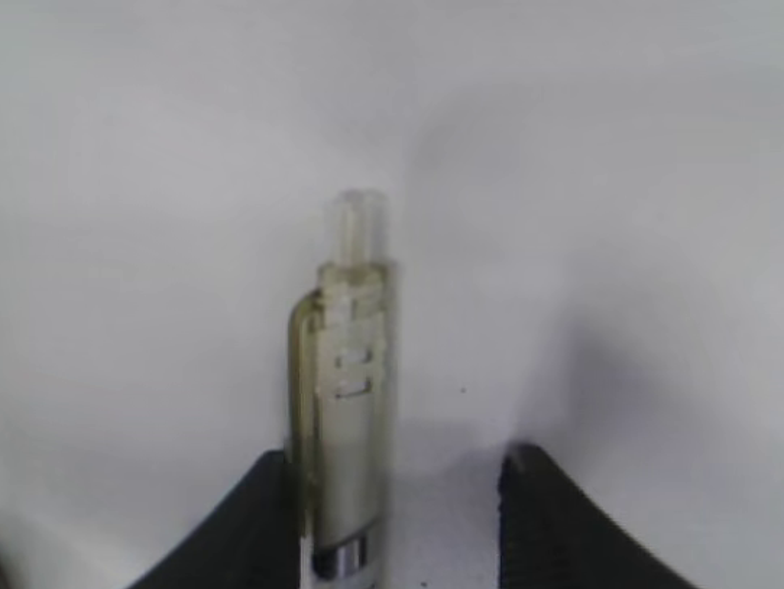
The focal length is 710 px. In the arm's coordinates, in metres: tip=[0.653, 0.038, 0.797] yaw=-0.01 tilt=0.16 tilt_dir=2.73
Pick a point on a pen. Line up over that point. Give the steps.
Pen: at (346, 478)
Where the gripper would land: (395, 468)
Error right in the image ≈ -0.007 m
Error up in the image ≈ 0.003 m
Image right, in the arm's axes = (cos(yaw), sin(yaw)) = (cos(-0.01), sin(-0.01)) = (1.000, -0.010)
Image up, in the arm's axes = (-sin(yaw), cos(yaw)) = (0.010, 1.000)
Move = error right * image right + error up * image up = -0.007 * (1.000, -0.010) + 0.003 * (0.010, 1.000) = (-0.007, 0.003) m
New position = tip + move = (0.653, 0.038) + (-0.007, 0.003) = (0.646, 0.041) m
Length of the move = sqrt((-0.007)^2 + 0.003^2) = 0.008 m
Lined up before moving (within 0.02 m)? 0.008 < 0.02, so yes
